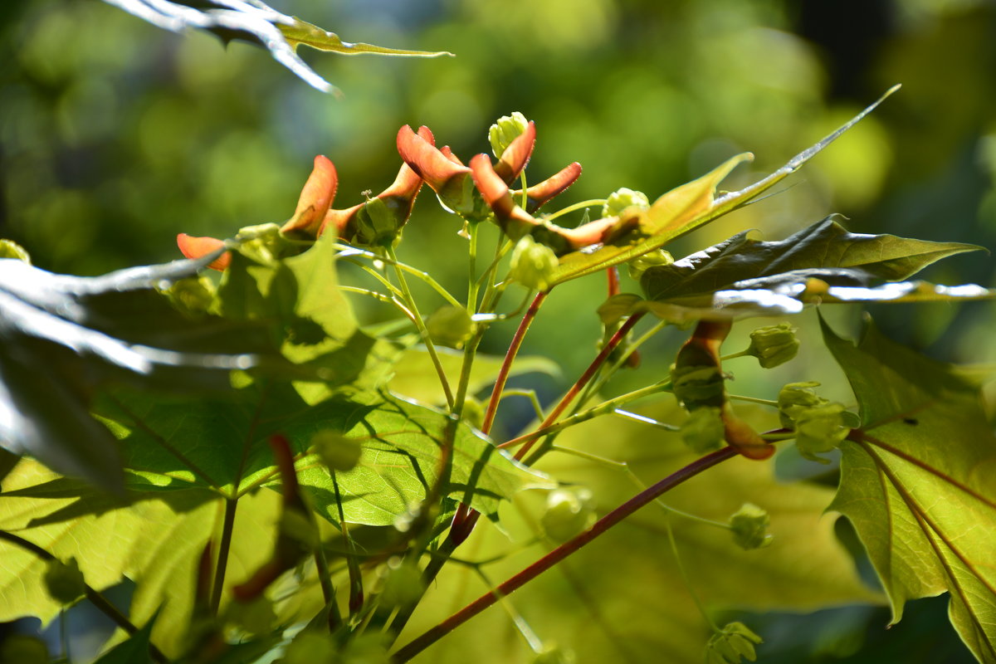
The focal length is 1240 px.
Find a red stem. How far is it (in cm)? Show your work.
Pixel: (581, 381)
Edges: (517, 459), (639, 313)
Size in the image = sqrt((639 - 517)**2 + (459 - 313)**2) = 190 px
True size ~ 3.4 cm
Distance from the camera = focal length * true size / size in the image = 1240 * 3.4 / 190 = 22.2 cm
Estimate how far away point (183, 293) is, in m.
0.20
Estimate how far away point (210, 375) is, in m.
0.16
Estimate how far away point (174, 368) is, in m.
0.16
